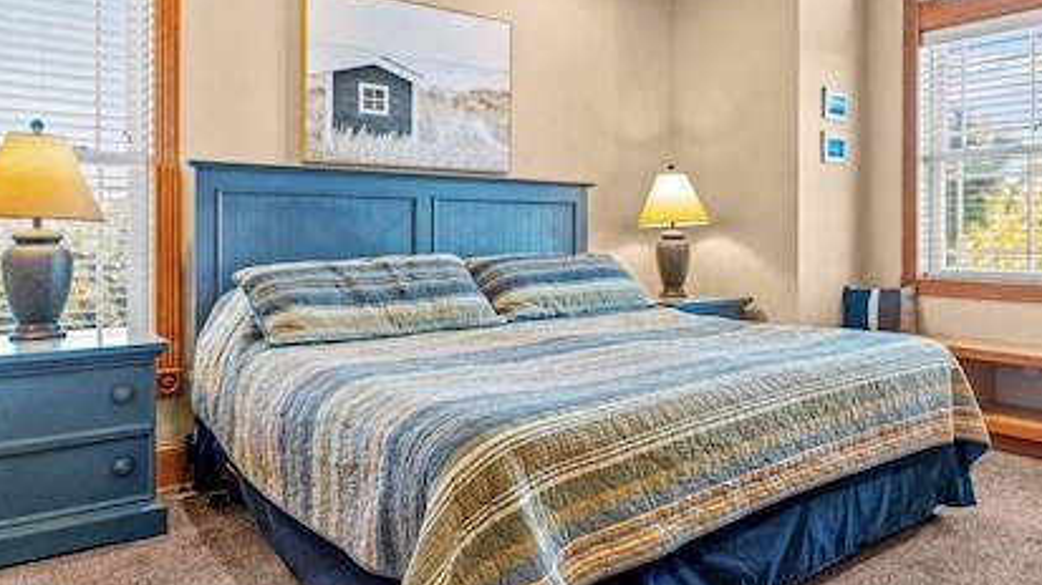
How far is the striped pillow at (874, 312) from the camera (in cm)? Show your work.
Endpoints: (841, 308), (916, 310)
Real size ≈ 39.8 cm
Apparent size = sqrt((916 - 841)^2 + (310 - 308)^2) = 75 px
Focal length ≈ 830 px
Depth = focal length * real size / apparent size = 830 * 39.8 / 75 = 440.5 cm
